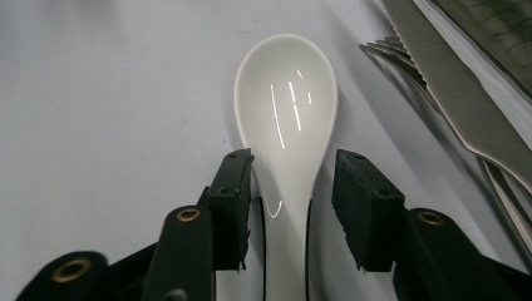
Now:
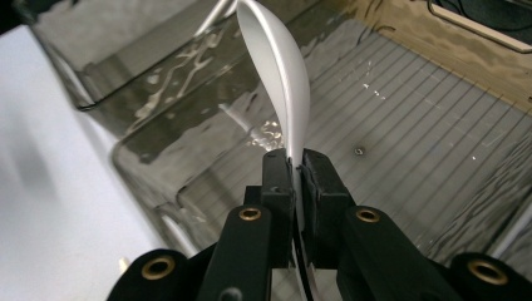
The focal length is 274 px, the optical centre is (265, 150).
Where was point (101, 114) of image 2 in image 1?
out of view
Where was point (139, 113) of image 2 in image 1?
out of view
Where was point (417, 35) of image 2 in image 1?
out of view
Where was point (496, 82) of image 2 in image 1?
out of view
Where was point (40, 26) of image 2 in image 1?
out of view
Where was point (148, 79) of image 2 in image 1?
out of view
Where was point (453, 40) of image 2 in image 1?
out of view
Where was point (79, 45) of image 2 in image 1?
out of view
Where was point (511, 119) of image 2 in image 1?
out of view
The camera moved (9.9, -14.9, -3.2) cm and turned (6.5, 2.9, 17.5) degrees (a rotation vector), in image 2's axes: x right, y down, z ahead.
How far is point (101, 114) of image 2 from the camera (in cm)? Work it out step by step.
Same point in image 1: out of view, so can't triangulate
Depth ~ 16.6 cm
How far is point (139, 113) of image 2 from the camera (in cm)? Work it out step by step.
Same point in image 1: out of view, so can't triangulate
Depth ~ 18.4 cm
